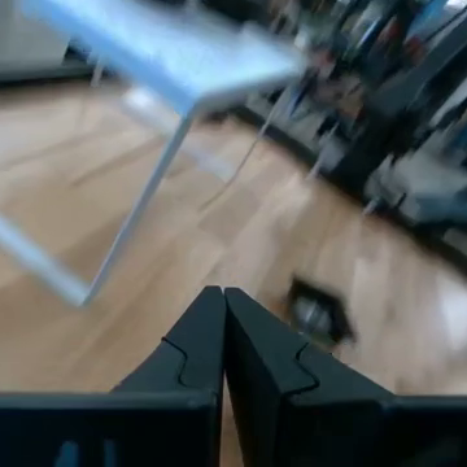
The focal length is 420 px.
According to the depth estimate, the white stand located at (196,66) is twenty-two centimetres from the camera.
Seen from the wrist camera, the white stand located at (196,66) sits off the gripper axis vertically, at six centimetres up.
